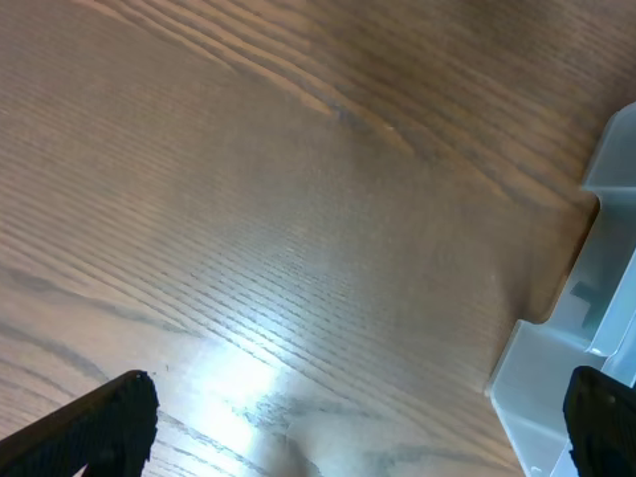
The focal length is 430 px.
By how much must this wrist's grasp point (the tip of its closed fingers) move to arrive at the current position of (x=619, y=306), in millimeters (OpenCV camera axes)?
(134, -2, 94)

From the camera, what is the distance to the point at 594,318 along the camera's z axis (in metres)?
0.256

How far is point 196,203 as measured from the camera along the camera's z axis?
31.0 centimetres

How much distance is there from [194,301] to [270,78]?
166 mm

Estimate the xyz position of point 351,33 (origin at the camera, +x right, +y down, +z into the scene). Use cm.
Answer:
(2.4, -14.1, 29.4)

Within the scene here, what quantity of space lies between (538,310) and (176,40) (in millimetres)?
318

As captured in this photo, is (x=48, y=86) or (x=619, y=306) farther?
(x=48, y=86)

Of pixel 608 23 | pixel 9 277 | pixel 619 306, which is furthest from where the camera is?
pixel 9 277

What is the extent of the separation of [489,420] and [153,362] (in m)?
0.250

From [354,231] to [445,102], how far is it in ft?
0.360

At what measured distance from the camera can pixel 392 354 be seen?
30.9cm

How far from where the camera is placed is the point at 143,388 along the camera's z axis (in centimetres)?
9.9

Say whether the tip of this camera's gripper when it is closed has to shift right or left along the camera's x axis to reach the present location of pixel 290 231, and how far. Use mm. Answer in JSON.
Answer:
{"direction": "left", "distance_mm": 25}

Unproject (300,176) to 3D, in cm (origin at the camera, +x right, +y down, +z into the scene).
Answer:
(-1.2, -4.3, 30.4)

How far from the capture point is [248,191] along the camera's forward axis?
12.08 inches

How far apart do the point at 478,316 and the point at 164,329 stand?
22.7 centimetres

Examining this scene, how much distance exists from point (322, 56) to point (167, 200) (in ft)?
0.484

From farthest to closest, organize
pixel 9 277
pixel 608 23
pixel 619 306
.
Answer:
1. pixel 9 277
2. pixel 608 23
3. pixel 619 306

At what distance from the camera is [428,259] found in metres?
0.302

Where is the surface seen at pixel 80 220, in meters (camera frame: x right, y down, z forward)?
(-0.167, -0.013, 0.316)

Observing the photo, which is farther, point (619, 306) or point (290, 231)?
point (290, 231)

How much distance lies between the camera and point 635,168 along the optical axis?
0.806 feet

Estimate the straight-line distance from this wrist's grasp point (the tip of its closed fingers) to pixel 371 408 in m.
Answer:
0.238

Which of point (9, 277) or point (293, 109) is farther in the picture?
point (9, 277)

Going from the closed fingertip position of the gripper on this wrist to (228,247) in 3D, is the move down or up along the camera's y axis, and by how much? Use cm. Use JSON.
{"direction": "up", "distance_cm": 2.8}

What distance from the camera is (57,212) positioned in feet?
1.040

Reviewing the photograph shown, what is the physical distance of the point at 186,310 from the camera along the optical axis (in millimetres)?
316
